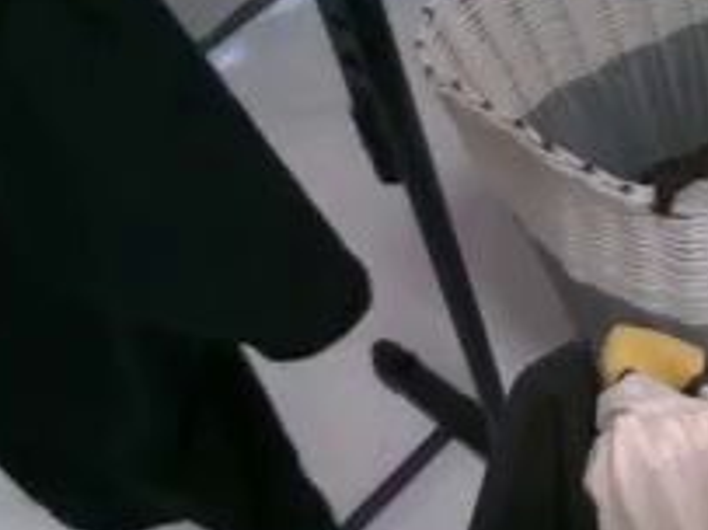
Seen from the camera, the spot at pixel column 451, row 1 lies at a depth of 0.901 m.
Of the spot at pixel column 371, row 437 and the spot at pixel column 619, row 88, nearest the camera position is the spot at pixel column 619, row 88.
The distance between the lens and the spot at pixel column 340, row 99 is 1.502 m.
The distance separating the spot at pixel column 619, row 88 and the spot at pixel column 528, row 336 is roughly 0.306 m.
